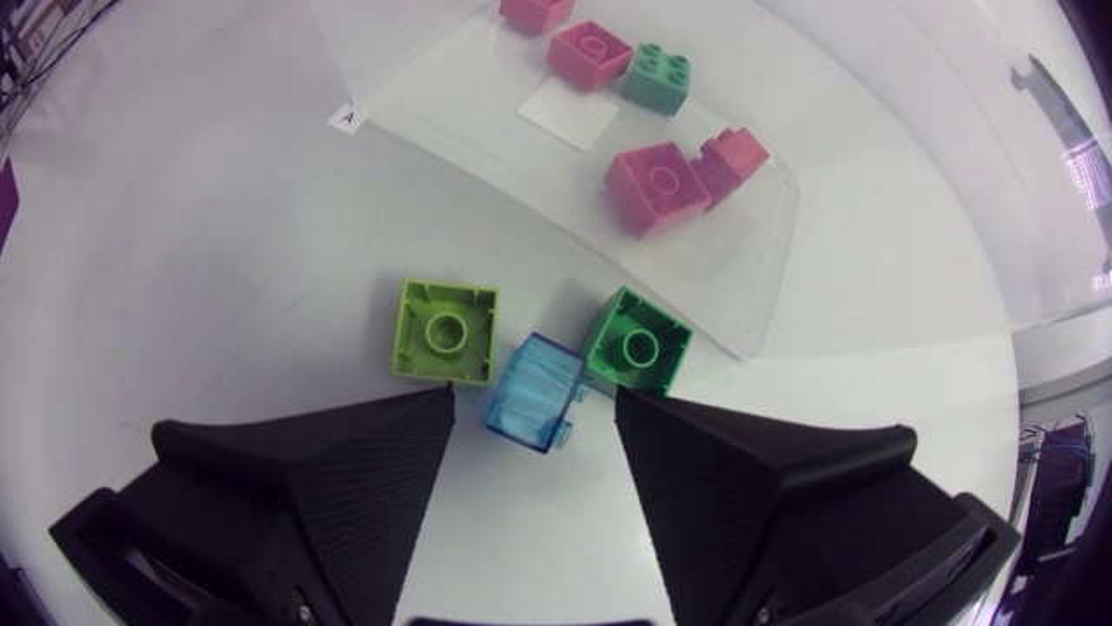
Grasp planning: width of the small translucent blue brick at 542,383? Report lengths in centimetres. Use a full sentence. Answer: The width of the small translucent blue brick at 542,383 is 2.1cm.
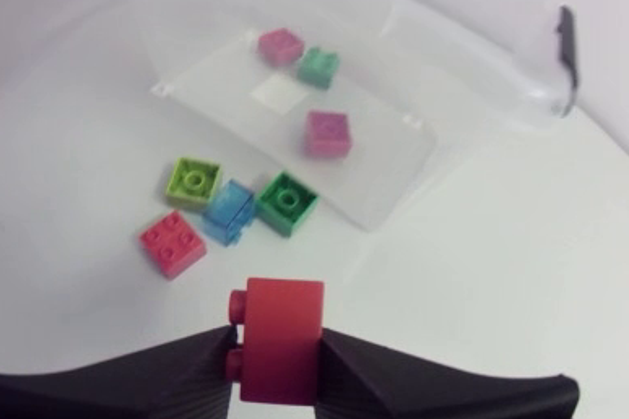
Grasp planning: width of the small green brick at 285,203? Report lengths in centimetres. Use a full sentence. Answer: The width of the small green brick at 285,203 is 3.4cm.
